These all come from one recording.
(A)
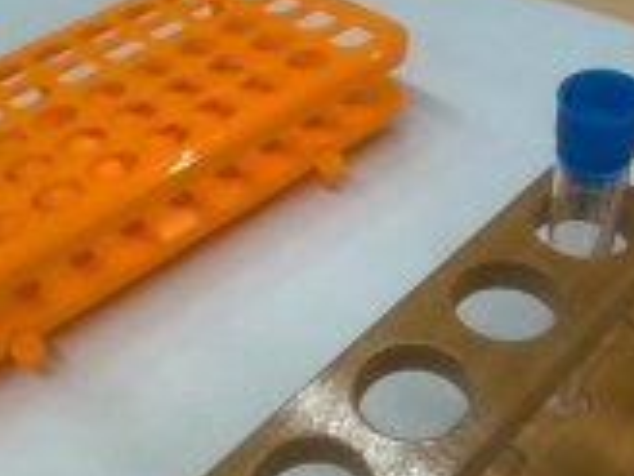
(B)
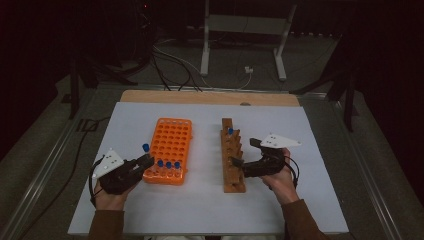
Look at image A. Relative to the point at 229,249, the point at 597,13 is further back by 140 mm.
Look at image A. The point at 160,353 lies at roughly 288 mm from the camera.
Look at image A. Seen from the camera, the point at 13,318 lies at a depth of 277 mm.
